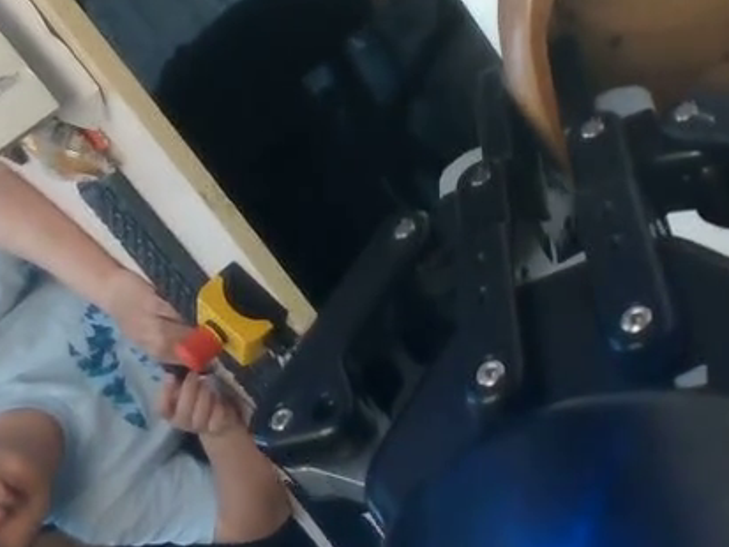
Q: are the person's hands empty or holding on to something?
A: holding on to something
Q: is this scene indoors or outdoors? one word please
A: indoors
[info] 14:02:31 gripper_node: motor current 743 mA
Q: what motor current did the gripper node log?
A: it logged a motor current of 743 mA.
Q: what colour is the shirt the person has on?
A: the shirt is light blue with a darker blue print on it.
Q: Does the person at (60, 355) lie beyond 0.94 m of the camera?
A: Yes.
